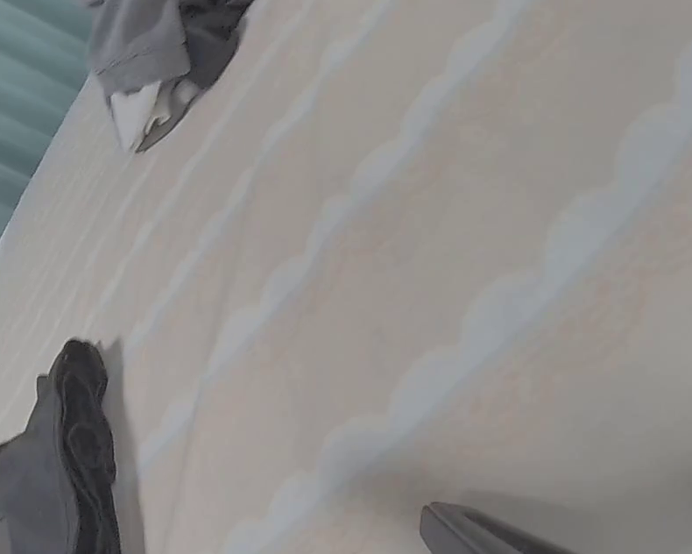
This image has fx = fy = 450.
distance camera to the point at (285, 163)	21.5 centimeters
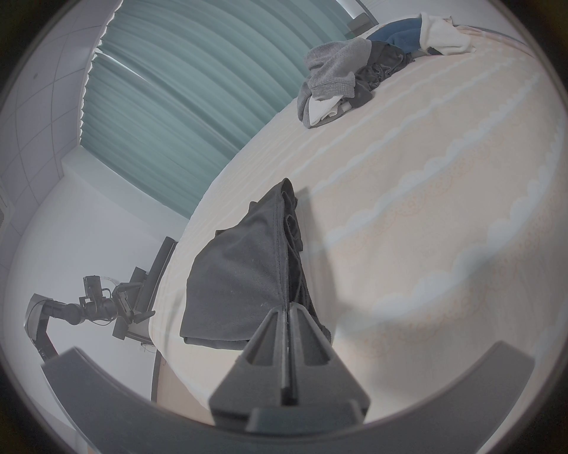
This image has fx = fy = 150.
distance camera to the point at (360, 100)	21.2 centimeters
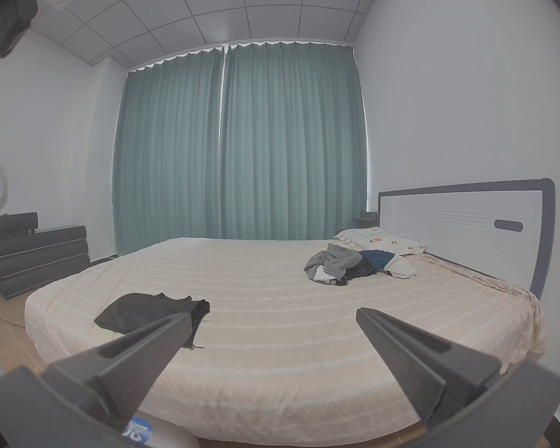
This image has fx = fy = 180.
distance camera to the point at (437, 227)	92.7 centimeters
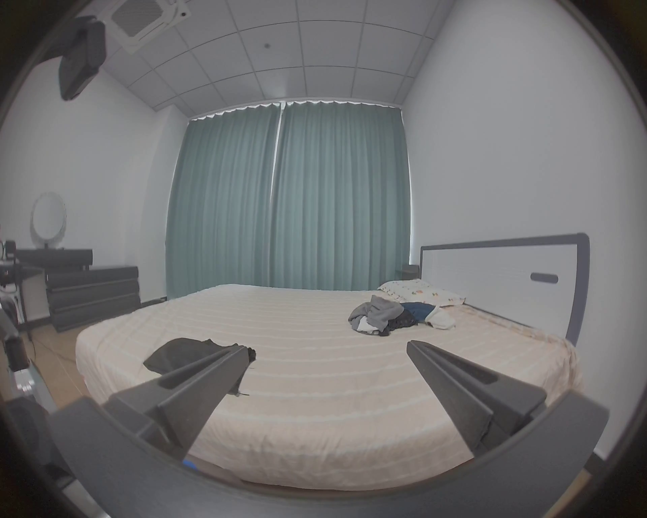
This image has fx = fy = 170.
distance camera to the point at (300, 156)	196.5 centimeters
